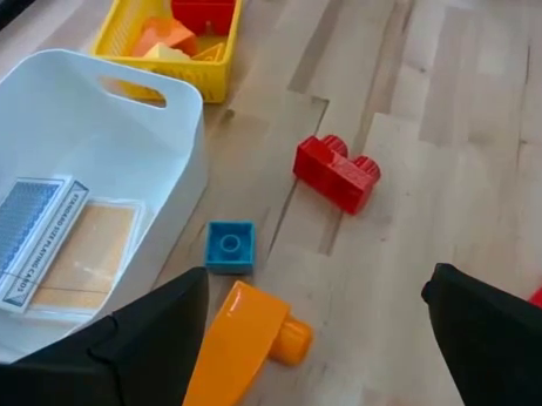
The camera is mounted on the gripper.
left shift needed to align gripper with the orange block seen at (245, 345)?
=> Yes.
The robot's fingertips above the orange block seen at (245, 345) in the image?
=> Yes.
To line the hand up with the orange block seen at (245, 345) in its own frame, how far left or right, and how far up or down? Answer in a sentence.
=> The gripper should go 1.3 inches left and 3.6 inches down.
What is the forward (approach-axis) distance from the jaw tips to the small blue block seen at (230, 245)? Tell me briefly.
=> 5.7 inches.
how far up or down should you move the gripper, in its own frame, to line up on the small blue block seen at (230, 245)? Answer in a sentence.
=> Shift 2.2 inches down.
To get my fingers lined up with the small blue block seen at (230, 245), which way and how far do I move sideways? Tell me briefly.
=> Best guess: 1.9 inches left.
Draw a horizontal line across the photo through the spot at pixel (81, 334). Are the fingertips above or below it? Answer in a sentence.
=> The fingertips appear above the spot at pixel (81, 334) in the photo.
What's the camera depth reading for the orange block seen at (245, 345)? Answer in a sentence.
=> That's 8.7 inches.
